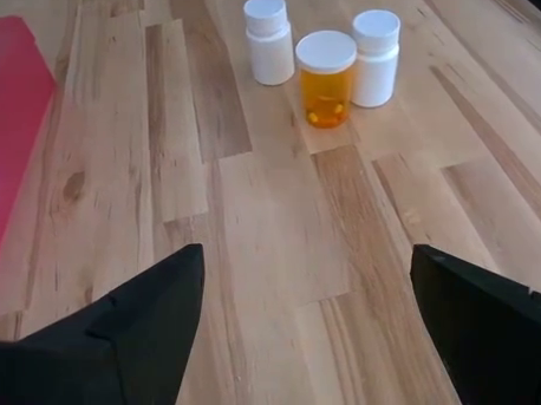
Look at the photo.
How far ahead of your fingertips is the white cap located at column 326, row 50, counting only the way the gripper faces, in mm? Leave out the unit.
207
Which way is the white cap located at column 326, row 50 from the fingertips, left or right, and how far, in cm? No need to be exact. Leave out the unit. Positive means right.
+3
